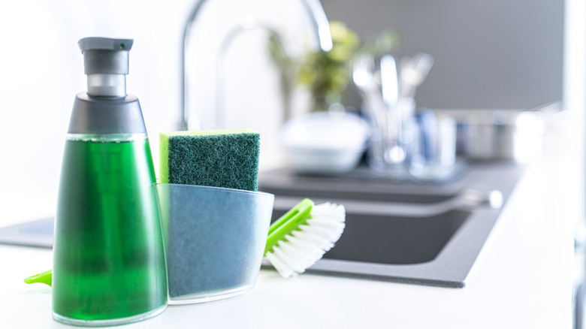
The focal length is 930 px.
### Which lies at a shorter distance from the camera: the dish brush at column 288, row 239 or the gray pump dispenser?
The gray pump dispenser is in front.

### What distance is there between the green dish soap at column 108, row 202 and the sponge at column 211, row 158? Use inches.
~3.6 inches

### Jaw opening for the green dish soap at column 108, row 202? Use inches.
It measures about 2.6 inches.

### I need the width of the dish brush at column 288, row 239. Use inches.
I'd estimate 2.0 inches.

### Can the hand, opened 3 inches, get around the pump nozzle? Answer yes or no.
Yes.

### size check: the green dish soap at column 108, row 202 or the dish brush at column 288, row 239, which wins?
The dish brush comes out bigger.

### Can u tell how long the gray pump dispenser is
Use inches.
Probably 2.5 inches.

